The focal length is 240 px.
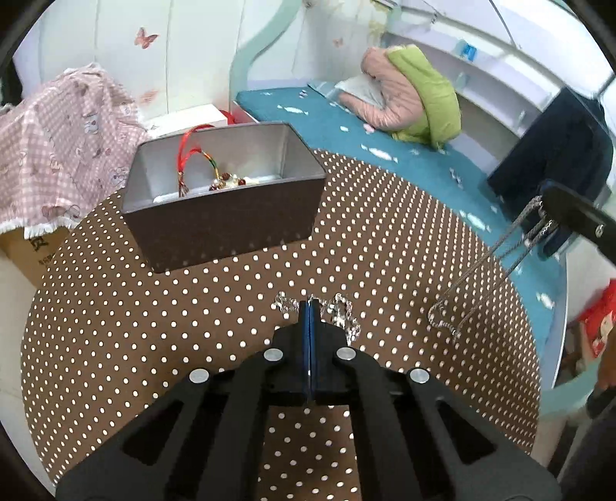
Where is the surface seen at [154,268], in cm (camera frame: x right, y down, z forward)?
(-11.8, 1.6, 15.4)

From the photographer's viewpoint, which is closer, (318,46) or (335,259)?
(335,259)

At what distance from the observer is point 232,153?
0.678 ft

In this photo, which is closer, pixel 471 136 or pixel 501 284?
pixel 501 284

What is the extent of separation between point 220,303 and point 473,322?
22.9 centimetres

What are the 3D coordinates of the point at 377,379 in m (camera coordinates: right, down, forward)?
(0.021, 0.040, 0.062)

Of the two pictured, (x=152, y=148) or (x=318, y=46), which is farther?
(x=318, y=46)

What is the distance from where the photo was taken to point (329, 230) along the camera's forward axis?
0.219 metres

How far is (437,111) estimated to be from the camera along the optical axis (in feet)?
3.071

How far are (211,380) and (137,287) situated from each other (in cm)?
13.3

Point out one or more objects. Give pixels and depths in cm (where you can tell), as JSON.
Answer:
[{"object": "counter", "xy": [115, 328], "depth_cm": 12.4}, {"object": "sparkly silver bracelet", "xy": [341, 312]}, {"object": "box", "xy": [227, 227], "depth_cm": 15.6}, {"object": "necklace", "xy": [481, 278]}, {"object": "brown polka-dot table", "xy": [385, 239], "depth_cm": 22.6}]

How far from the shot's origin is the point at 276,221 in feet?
0.567

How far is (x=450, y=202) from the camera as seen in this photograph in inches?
32.61

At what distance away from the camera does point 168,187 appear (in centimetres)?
20.2

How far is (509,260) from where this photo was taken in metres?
0.689

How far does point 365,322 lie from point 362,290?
28mm

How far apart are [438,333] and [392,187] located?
7.44 inches

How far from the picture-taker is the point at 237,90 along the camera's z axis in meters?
1.124
